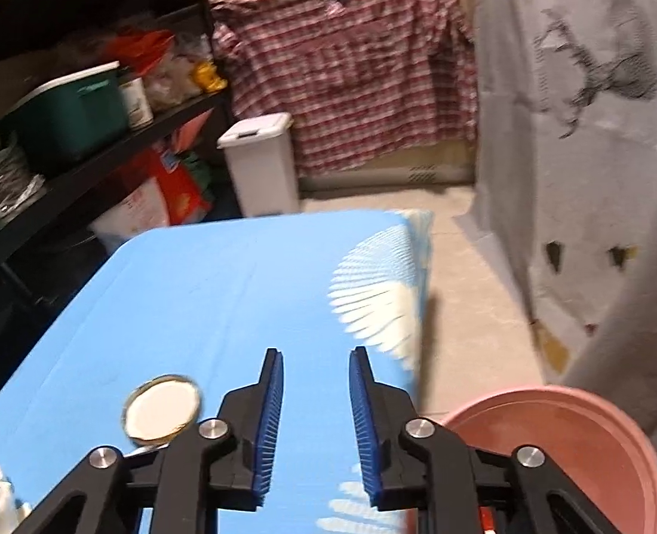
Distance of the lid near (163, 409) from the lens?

Depth: 28.8 centimeters.

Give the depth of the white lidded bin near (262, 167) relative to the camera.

I'd estimate 105.9 centimeters.

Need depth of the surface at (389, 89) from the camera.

The depth is 107.2 centimeters.

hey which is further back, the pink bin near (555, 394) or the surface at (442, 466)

I think the pink bin near (555, 394).

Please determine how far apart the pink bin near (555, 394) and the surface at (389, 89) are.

~104.8 centimeters

